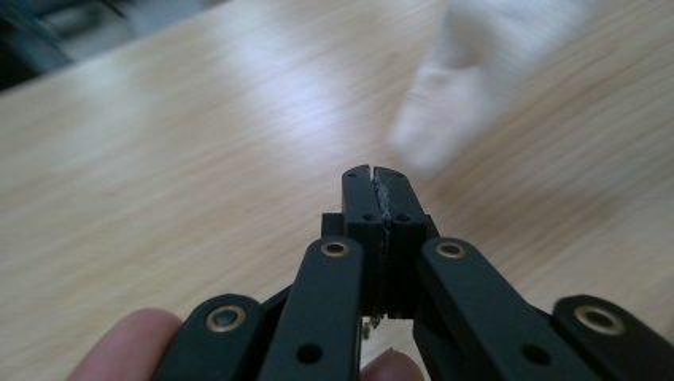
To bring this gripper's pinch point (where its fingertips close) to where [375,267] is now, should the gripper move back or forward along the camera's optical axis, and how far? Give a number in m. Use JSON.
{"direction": "back", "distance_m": 0.029}

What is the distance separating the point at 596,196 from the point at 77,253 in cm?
25.6

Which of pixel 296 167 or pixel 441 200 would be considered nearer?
pixel 441 200

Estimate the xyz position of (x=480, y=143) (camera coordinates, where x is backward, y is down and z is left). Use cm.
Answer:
(-17.7, -2.4, -7.4)

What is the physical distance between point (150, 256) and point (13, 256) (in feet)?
0.298

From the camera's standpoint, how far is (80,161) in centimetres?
24.2

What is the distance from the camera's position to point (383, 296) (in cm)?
8.7

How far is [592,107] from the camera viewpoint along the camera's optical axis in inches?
6.98

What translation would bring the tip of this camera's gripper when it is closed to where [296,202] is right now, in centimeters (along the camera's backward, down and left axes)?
(-6.3, -0.2, 3.0)

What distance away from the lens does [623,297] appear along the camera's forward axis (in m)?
0.118

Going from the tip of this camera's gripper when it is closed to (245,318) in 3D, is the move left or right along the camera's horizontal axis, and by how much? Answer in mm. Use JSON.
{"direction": "left", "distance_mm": 25}

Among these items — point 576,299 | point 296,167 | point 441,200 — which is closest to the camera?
point 576,299

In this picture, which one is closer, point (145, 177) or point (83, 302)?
point (83, 302)

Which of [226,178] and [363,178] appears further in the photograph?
[226,178]

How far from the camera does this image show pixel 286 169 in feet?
0.636

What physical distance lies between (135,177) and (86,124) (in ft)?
0.340

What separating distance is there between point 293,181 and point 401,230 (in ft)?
0.367

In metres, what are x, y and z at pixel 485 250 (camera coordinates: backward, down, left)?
(-0.139, 0.024, -0.060)

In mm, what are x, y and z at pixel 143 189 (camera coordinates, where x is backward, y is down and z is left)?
(-208, -1, 117)

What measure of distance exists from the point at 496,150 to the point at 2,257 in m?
0.277

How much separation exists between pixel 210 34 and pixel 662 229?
37.0 cm

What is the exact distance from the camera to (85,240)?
19.0cm

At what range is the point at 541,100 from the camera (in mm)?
188

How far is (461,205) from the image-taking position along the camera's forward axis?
6.11 inches

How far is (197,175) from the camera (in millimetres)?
206

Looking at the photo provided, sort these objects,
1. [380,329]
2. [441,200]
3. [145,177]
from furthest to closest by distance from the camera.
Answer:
[145,177]
[441,200]
[380,329]

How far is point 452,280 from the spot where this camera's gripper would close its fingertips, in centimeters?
5.1
